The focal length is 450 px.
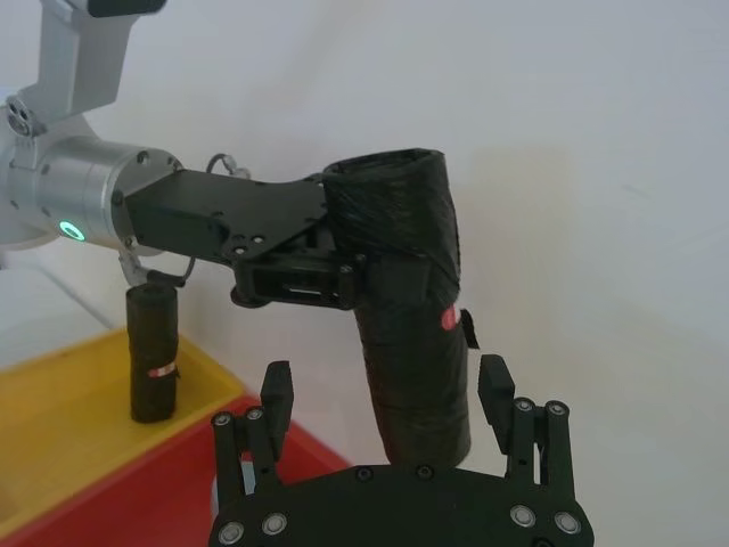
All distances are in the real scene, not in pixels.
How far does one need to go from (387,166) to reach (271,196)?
69 mm

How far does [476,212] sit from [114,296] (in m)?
0.524

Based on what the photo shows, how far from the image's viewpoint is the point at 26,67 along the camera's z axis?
0.592 m

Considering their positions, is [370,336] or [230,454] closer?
[230,454]

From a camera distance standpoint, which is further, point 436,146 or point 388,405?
point 436,146

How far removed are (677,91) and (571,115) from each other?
0.049 m

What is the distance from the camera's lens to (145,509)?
397mm

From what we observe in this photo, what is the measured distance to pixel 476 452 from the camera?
0.347m

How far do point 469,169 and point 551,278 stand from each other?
8.7 centimetres

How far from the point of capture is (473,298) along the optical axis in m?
0.313

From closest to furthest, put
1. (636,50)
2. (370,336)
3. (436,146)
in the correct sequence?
(370,336), (636,50), (436,146)

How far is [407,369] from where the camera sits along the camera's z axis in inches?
7.44

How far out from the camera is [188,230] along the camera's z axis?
0.659 feet

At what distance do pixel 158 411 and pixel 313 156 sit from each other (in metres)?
0.329

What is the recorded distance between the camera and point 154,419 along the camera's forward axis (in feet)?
1.597

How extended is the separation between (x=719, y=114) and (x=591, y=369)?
0.507 ft

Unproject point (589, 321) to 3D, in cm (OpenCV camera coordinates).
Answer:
(14.0, 3.0, 27.4)

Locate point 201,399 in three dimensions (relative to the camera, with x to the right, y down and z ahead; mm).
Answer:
(-182, 142, 506)

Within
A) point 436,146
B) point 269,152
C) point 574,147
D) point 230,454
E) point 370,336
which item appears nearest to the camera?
point 230,454

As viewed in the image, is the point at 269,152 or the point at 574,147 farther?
the point at 269,152

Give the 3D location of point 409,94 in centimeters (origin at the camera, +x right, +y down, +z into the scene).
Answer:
(3.2, -12.0, 29.9)

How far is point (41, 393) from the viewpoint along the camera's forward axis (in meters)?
0.466

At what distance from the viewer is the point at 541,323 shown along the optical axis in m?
0.290
